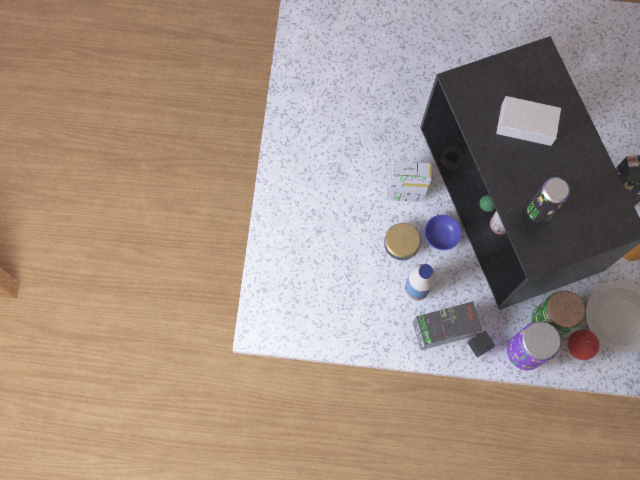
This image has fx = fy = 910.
<question>Find the depth of the can seen at column 548, row 199.</question>
<answer>1.75 m</answer>
<question>Find the depth of the bottle seen at column 419, row 282.</question>
<answer>1.99 m</answer>
<question>Find the depth of the plate seen at column 616, row 315.</question>
<answer>2.12 m</answer>
<question>Find the depth of the bowl seen at column 442, row 232.</question>
<answer>2.17 m</answer>
<question>Find the depth of the point at column 600, row 367.</question>
<answer>2.09 m</answer>
